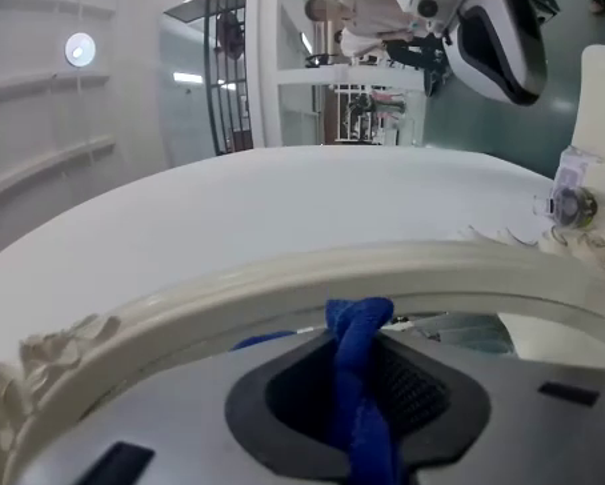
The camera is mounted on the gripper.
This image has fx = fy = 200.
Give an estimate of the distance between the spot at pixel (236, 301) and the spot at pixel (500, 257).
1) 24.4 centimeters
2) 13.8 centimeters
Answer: 1) 24.4 centimeters
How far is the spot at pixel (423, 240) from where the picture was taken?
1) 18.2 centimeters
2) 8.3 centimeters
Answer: 1) 18.2 centimeters
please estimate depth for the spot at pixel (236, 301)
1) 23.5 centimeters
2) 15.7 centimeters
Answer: 2) 15.7 centimeters
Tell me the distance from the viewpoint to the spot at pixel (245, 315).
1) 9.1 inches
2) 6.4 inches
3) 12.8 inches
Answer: 2) 6.4 inches
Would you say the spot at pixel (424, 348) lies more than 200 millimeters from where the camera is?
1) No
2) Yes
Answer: 1) No
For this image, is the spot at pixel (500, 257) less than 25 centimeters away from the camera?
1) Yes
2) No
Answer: 1) Yes
